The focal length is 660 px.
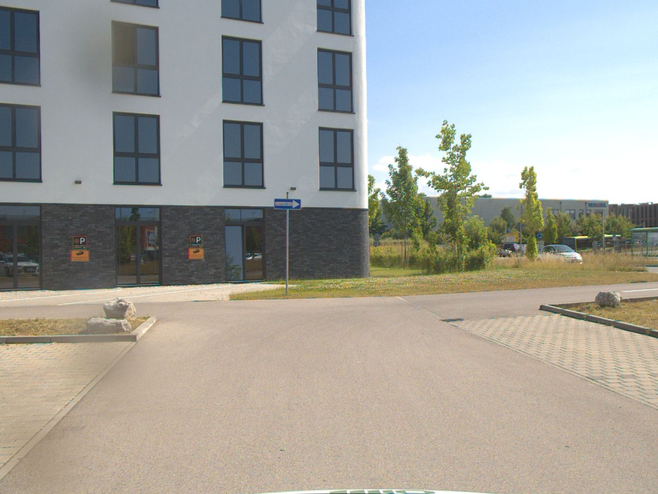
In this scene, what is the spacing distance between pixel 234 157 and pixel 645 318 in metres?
17.7

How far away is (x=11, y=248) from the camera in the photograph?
23.0 meters

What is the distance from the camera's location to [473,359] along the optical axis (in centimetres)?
912

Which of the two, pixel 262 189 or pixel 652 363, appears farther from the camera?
pixel 262 189

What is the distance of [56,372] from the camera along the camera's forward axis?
8262mm

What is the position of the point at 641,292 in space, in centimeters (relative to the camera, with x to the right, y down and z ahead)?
(831, 117, 1747)

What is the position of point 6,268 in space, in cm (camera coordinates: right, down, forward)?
(-1098, 69, 2294)

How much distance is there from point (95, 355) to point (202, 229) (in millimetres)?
16326

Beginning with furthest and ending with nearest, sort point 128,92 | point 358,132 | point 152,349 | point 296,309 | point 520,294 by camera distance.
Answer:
1. point 358,132
2. point 128,92
3. point 520,294
4. point 296,309
5. point 152,349

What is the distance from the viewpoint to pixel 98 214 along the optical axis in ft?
79.3

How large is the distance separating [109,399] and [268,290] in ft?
50.5

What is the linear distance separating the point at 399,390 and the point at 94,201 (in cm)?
1957

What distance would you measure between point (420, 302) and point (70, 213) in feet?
43.8

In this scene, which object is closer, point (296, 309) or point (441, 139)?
point (296, 309)

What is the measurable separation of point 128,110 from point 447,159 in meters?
14.8

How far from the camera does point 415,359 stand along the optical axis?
9.08 metres

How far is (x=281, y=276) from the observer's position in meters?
27.1

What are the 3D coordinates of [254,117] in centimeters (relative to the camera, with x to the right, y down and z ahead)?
(-298, -493, 2671)

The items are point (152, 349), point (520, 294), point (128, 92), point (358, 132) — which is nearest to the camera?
point (152, 349)

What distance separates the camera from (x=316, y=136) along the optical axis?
27782mm

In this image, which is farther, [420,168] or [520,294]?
[420,168]

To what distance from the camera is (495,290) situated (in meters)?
20.2

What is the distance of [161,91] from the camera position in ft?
82.6
